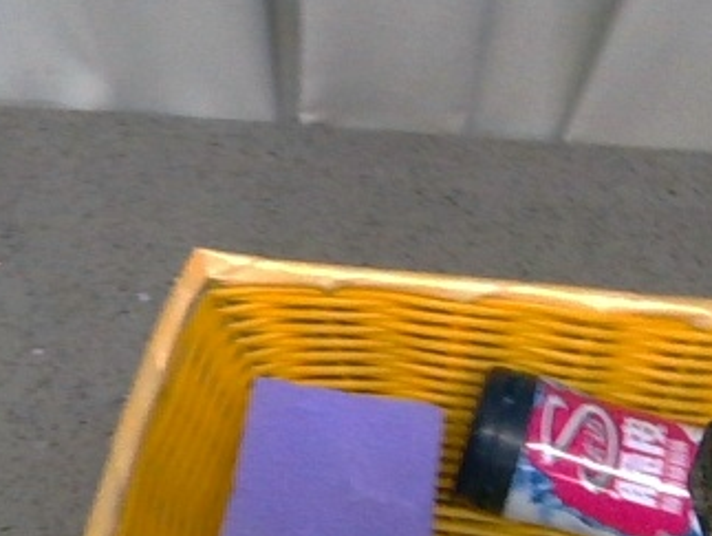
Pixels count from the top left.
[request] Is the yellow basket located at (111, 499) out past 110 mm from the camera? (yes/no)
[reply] yes
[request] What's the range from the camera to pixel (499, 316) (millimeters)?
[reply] Depth: 303 mm.
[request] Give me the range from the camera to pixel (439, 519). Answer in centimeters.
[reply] Estimated at 30.7 cm.
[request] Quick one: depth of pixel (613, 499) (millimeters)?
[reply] Estimated at 273 mm.
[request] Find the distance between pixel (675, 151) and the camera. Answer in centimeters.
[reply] It's roughly 42.9 cm from the lens.
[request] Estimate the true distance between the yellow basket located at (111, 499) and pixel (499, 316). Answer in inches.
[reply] Estimated: 5.5 in.
